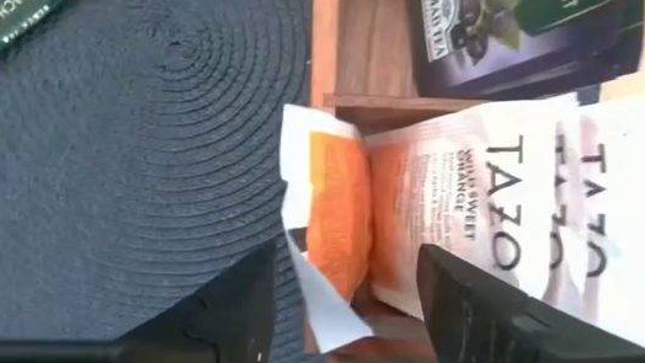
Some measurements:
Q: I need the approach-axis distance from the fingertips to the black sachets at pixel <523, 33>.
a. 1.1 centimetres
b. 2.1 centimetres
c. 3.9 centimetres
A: c
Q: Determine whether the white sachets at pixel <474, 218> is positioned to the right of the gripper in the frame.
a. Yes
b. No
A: a
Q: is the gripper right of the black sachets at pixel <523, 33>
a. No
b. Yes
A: a
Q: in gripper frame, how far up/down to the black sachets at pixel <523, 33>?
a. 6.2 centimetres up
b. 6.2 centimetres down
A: a
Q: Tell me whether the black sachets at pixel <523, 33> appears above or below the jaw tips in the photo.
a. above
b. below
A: a
